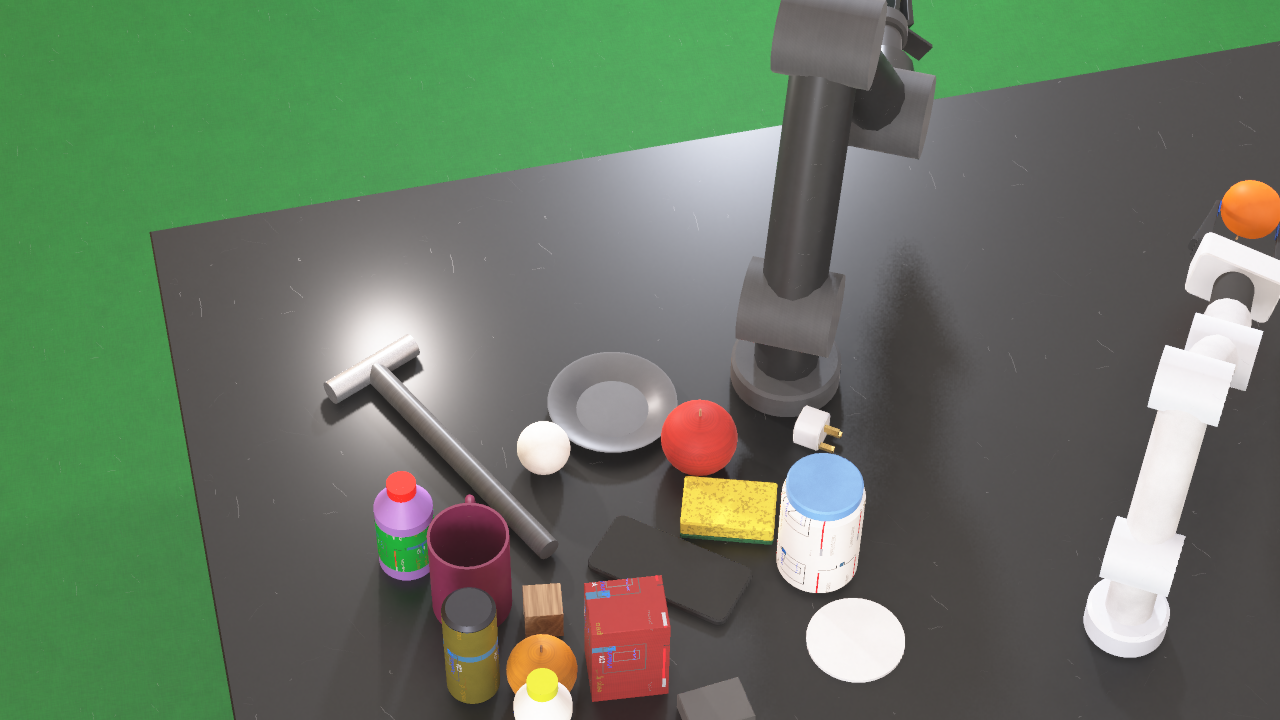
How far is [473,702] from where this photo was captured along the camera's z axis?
261.4 cm

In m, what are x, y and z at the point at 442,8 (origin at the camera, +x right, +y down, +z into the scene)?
(-0.314, -0.558, 4.189)

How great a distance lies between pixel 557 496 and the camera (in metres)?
2.789

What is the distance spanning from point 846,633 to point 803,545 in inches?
4.13

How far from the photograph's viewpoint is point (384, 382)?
2.855m

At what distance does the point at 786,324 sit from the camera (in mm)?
2767

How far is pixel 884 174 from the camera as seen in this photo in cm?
309.8

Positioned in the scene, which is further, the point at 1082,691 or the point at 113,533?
the point at 113,533

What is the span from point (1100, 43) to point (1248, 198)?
130.9 centimetres

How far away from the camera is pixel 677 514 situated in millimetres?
2775

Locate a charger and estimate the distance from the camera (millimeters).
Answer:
[814,429], 2808 millimeters

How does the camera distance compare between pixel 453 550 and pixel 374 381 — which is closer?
pixel 453 550

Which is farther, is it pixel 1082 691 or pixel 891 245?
pixel 891 245

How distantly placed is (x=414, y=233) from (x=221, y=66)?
118.0 cm

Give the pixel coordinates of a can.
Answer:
(470, 645)

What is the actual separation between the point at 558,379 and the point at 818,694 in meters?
0.475

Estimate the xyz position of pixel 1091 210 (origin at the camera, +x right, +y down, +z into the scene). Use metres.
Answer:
(0.524, -0.174, 3.064)

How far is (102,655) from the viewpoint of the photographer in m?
3.396

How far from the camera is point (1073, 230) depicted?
9.986 ft
